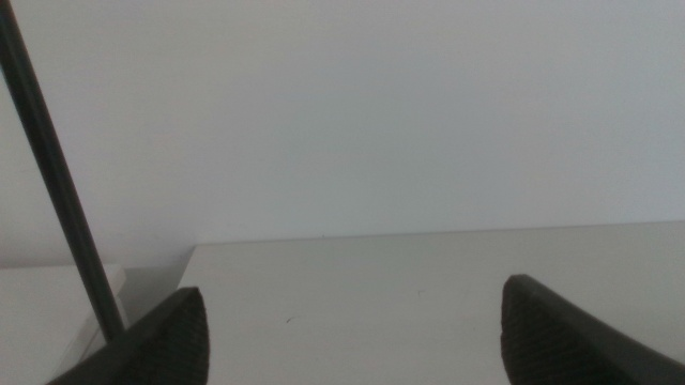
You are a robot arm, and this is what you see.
The spot at 264,270 appears at a camera distance of 0.636 metres.
The camera's distance to the spot at 40,222 comes out to 0.662 metres.
The spot at 180,114 lies at roughly 0.612 metres from the camera.
